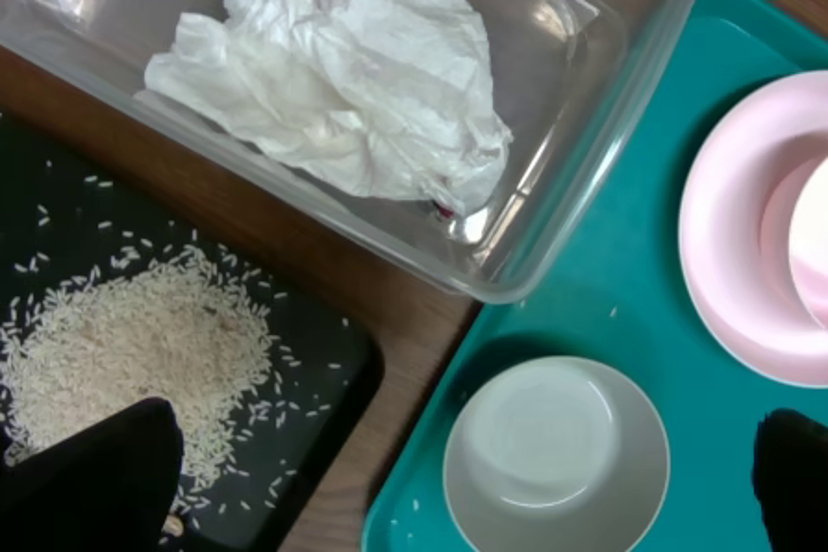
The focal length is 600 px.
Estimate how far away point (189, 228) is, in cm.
33.3
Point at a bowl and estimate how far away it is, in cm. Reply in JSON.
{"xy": [556, 456], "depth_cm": 35.7}
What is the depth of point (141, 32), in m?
0.33
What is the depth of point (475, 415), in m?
0.35
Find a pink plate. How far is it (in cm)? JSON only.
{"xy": [821, 108], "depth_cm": 36.0}
